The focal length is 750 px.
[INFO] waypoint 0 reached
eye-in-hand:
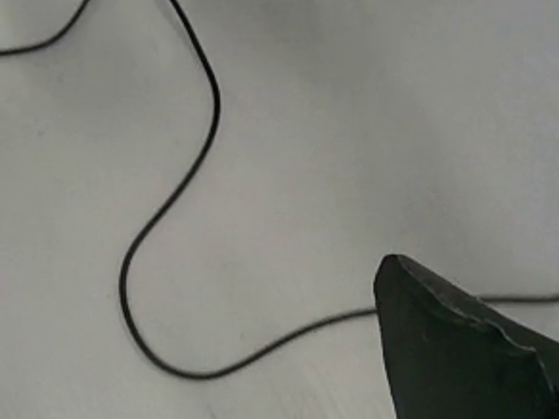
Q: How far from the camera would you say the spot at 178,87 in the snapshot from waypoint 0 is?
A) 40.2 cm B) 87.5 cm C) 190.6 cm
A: A)
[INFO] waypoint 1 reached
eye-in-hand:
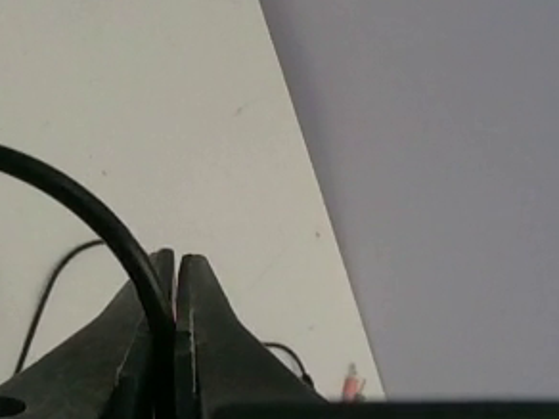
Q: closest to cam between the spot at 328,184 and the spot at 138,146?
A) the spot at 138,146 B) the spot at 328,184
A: A)
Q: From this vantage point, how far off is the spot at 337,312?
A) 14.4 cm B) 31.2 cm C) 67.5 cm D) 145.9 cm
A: C)
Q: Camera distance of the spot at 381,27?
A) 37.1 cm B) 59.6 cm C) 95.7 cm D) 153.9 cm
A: B)
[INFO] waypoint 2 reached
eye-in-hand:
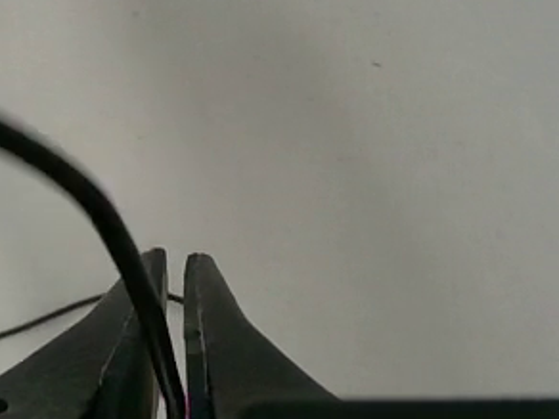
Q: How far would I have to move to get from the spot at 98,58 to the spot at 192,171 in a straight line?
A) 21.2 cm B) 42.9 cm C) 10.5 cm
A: C)
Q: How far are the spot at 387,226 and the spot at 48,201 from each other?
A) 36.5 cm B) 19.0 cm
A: B)
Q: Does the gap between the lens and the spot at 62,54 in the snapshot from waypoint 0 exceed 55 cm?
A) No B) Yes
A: A)
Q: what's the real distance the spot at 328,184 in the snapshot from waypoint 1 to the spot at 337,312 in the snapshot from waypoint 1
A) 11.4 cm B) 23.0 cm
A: A)
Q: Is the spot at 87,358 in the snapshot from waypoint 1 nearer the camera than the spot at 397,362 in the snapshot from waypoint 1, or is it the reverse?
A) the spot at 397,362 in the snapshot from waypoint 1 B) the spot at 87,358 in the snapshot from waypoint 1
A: B)
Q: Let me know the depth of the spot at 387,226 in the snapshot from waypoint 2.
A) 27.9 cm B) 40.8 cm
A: B)
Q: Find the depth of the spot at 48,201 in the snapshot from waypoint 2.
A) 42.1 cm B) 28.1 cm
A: A)
